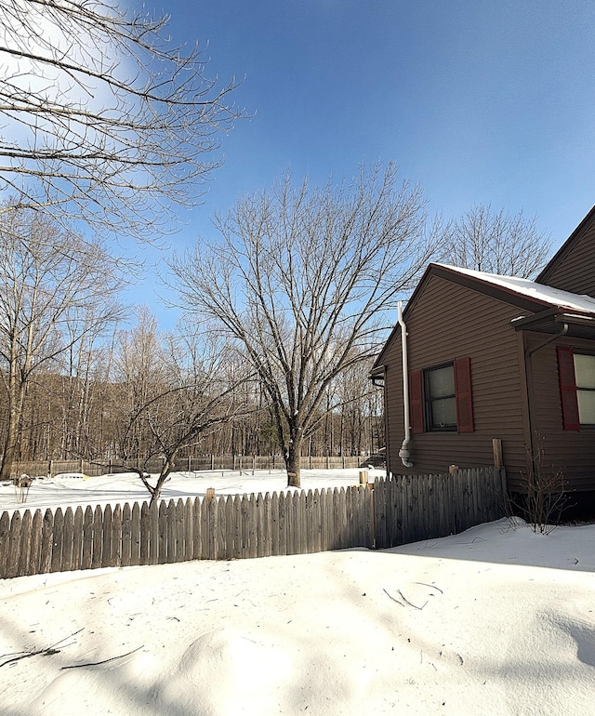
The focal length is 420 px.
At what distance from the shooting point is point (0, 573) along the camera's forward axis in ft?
18.0

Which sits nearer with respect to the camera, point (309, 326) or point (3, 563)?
point (3, 563)

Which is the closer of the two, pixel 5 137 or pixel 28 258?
pixel 5 137

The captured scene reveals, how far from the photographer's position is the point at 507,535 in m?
6.38

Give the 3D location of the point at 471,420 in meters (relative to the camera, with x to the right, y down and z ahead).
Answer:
(3.57, 1.29, 8.64)

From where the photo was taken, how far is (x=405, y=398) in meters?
10.9

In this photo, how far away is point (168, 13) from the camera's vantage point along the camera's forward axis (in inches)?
172

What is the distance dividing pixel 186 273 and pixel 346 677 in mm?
16546

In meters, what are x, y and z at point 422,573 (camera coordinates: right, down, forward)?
(1.46, 2.52, 4.94)

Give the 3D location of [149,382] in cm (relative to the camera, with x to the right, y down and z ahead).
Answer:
(-622, 103, 1767)

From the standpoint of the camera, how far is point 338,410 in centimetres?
3678

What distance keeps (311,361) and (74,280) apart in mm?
10426

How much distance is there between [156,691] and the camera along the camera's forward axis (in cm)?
284

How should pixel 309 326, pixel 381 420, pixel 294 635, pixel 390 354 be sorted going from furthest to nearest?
pixel 381 420 > pixel 309 326 > pixel 390 354 > pixel 294 635

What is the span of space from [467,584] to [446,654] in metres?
1.40

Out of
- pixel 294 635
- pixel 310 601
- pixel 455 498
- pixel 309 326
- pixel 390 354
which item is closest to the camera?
pixel 294 635

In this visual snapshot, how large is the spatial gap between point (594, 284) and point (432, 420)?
17.1 ft

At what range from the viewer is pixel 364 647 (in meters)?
3.32

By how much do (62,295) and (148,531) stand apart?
727 inches

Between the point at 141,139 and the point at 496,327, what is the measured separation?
694 cm

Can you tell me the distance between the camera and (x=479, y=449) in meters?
8.53

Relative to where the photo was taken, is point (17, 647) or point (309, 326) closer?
point (17, 647)

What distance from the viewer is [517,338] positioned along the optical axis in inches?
305
